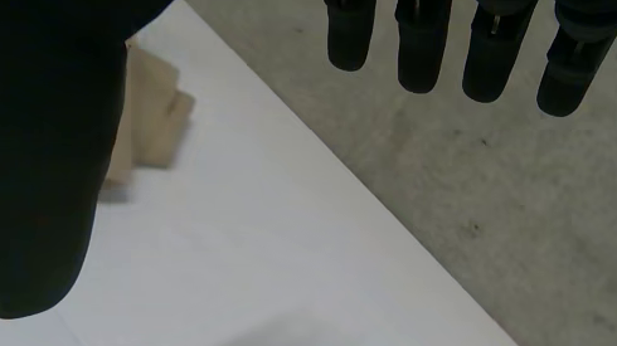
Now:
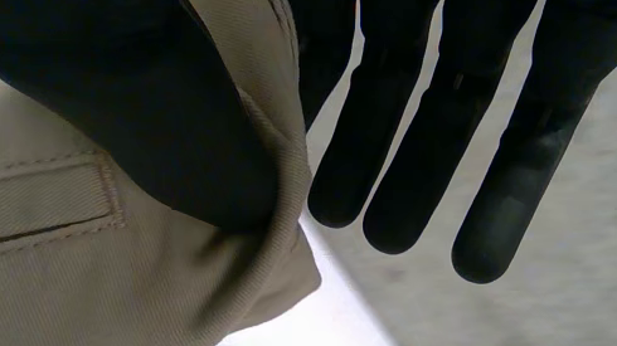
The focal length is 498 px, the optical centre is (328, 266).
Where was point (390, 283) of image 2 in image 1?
[469, 241]
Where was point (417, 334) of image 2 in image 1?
[507, 291]
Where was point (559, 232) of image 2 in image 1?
out of view
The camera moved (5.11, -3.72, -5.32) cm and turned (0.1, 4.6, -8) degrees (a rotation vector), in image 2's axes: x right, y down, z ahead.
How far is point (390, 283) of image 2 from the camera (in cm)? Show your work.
Same point in image 1: (469, 241)
Lens distortion: small
With the camera's turn undone = (469, 241) rotated by (-0.1, -4.6, 8) degrees = (429, 259)
Disparity in x = 429 − 390 = 39 px
Pixels from centre = 429 − 328 = 101 px
Depth = (focal length × move right − pixels from centre × move ahead) ÷ disparity = (498 × 5.11 − 101 × (-5.32)) ÷ 39 = (2544.78 − (-537.32)) ÷ 39 = 3082.1 ÷ 39 = 79.0 cm
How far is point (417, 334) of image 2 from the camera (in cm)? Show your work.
Same point in image 1: (507, 291)
Lens distortion: small
With the camera's turn undone = (507, 291) rotated by (-0.1, -4.6, 8) degrees = (458, 313)
Disparity in x = 458 − 417 = 41 px
Pixels from centre = 458 − 328 = 130 px
Depth = (focal length × move right − pixels from centre × move ahead) ÷ disparity = (498 × 5.11 − 130 × (-5.32)) ÷ 41 = (2544.78 − (-691.6)) ÷ 41 = 3236.38 ÷ 41 = 78.9 cm
